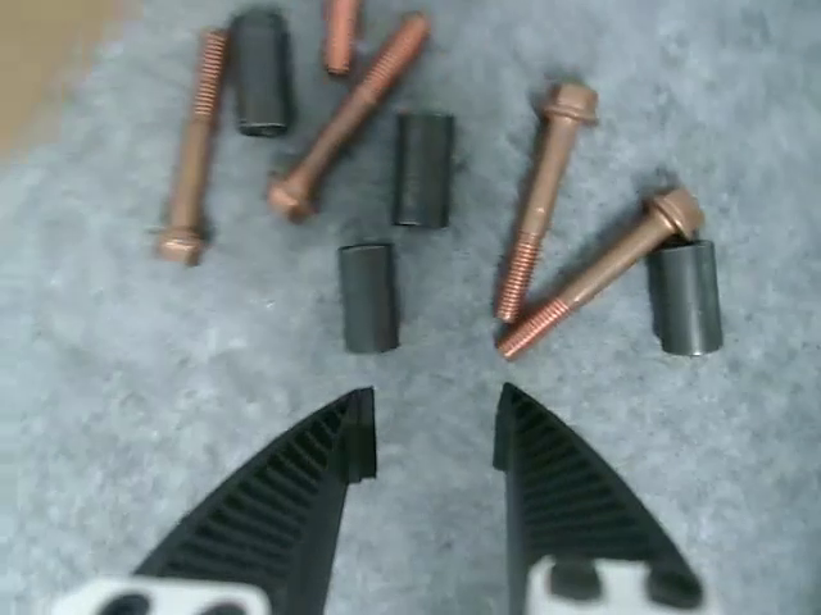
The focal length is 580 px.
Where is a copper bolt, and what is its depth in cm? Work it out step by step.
Pixel: (571, 108)
Edge pixels: (502, 283), (581, 85)
Size in the image = √((581 - 502)² + (283 - 85)²) = 213 px
True size ≈ 6.4 cm
Distance = focal length · true size / size in the image = 580 · 6.4 / 213 = 17.4 cm
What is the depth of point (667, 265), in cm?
17.7
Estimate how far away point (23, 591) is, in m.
0.222
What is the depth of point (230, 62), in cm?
18.9
